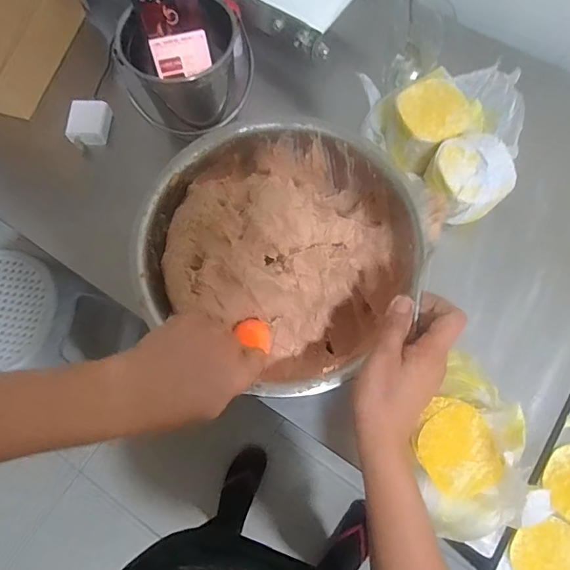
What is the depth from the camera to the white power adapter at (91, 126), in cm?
59.8
